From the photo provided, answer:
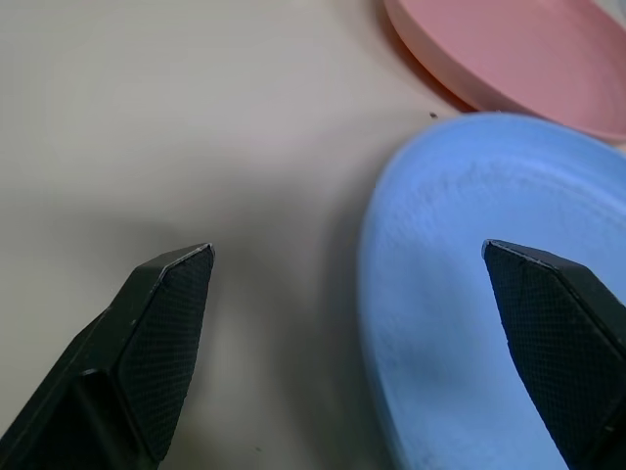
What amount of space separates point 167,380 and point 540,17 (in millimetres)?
358

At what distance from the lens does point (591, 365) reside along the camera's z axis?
0.209ft

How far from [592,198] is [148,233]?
0.687 ft

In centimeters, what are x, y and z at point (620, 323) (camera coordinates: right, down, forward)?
(5.1, 1.5, 6.2)

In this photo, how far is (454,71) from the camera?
7.56 inches

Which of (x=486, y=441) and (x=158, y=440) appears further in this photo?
(x=486, y=441)

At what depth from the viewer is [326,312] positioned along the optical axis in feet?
0.403

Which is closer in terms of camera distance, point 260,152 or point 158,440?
point 158,440

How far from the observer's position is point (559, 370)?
0.071 m

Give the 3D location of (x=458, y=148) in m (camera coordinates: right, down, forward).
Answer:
(0.064, -0.036, 0.164)

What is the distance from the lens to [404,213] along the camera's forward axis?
0.145 m

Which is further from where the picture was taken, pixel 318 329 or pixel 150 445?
pixel 318 329

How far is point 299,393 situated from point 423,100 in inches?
6.62

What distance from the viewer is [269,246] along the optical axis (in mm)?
132

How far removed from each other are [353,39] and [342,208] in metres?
0.123

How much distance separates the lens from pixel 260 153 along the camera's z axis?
0.153 metres

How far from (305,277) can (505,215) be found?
102 millimetres

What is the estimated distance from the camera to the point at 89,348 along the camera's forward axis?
60 mm

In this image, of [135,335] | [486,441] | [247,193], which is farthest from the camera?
[247,193]

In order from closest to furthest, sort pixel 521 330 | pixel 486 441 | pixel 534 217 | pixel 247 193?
pixel 521 330, pixel 486 441, pixel 247 193, pixel 534 217

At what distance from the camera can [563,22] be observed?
29.0 cm

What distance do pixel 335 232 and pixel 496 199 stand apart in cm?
8.3

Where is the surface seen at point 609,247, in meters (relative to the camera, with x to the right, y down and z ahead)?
(0.148, 0.007, 0.187)
